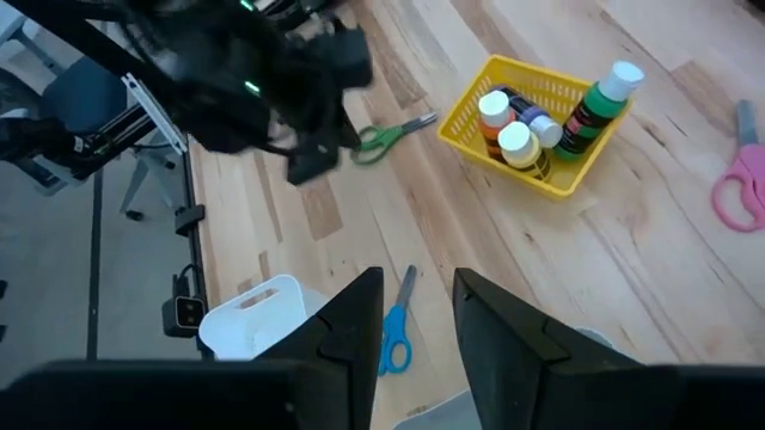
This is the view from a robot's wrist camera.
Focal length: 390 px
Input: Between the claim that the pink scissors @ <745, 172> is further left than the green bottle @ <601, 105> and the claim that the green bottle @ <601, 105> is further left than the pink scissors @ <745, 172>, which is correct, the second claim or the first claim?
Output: the second claim
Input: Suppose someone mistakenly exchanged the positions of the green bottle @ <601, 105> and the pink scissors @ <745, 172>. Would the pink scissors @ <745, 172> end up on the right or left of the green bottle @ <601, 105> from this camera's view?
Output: left
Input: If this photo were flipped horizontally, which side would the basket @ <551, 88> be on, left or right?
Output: left
